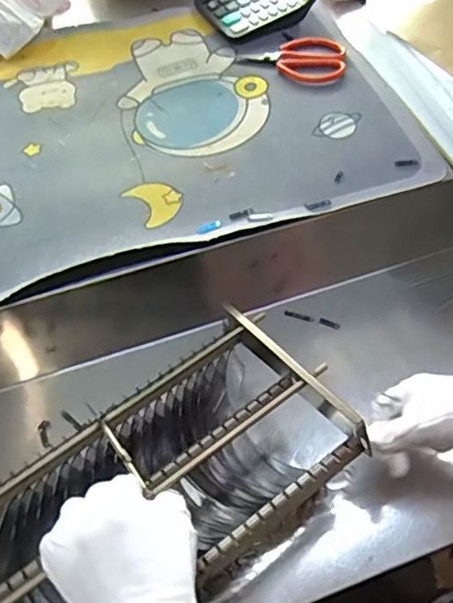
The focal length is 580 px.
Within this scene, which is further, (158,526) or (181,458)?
(181,458)

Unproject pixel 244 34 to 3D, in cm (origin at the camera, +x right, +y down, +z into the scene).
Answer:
(2.3, -33.2, 70.2)

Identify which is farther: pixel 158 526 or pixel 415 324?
pixel 415 324

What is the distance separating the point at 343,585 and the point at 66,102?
576 mm

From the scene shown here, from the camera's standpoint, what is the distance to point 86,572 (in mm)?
376

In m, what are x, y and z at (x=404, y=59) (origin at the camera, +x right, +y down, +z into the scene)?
(0.202, -0.275, 0.631)

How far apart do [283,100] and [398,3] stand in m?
0.210

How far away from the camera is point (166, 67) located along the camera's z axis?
0.686m

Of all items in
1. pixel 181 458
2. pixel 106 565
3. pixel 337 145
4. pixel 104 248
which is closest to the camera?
pixel 106 565

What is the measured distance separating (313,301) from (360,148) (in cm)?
18.4

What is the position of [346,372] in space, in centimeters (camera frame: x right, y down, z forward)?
(13.4, 7.9, 64.0)

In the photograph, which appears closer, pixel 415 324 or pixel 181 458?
pixel 181 458

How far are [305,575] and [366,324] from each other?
0.899 ft

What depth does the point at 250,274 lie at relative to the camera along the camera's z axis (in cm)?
67.6

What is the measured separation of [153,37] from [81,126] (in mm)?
175

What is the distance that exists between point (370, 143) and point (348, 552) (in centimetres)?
41.1

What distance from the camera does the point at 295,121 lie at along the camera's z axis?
0.635 metres

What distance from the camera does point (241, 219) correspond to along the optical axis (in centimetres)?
56.1

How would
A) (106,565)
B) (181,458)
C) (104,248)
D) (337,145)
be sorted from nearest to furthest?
(106,565) → (181,458) → (104,248) → (337,145)

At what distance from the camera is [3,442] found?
2.021ft

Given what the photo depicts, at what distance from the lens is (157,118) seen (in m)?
0.639

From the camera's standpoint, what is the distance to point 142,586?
357 mm

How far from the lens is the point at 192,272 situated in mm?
671
